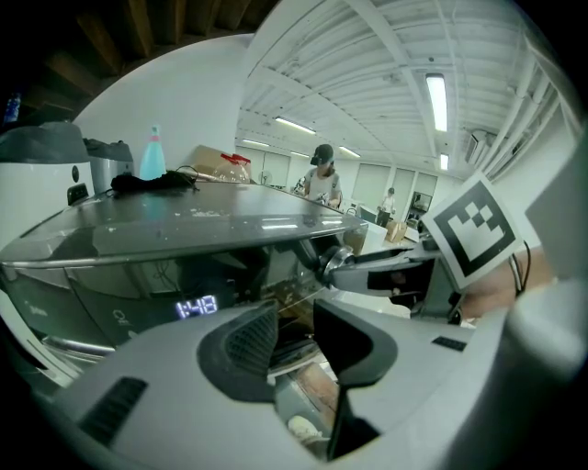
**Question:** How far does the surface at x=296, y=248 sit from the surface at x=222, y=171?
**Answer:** 33.9 inches

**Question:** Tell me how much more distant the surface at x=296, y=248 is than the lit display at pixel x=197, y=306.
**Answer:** 1.8 inches

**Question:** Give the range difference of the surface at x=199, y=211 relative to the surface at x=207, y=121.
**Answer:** -32.8 inches

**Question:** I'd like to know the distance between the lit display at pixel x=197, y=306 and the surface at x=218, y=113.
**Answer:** 66.7 inches

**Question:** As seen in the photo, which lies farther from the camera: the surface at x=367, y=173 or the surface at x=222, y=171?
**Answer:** the surface at x=367, y=173

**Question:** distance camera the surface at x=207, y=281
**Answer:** 3.6 inches

